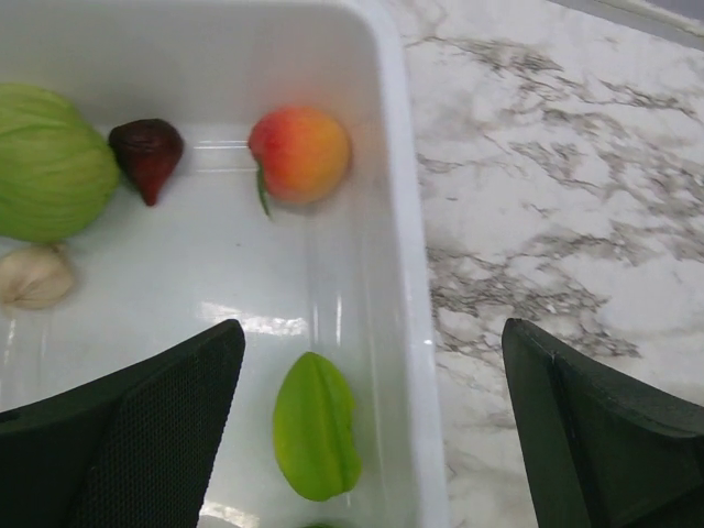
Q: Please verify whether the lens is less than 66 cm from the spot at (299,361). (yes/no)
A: yes
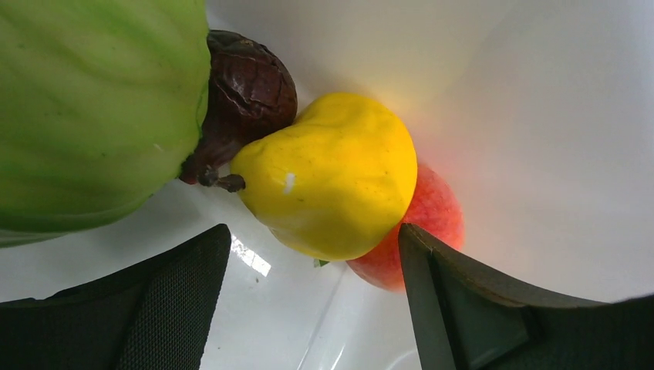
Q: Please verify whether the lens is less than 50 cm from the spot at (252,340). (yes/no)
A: yes
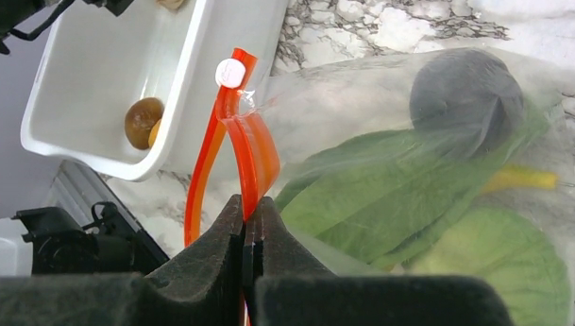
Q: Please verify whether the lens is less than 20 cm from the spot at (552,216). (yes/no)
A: no
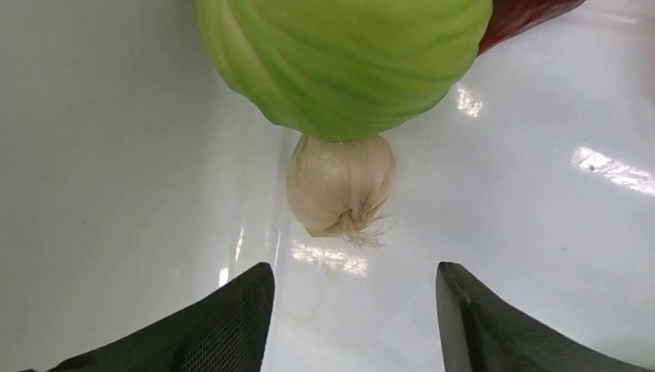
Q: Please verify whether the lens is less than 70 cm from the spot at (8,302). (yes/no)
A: yes
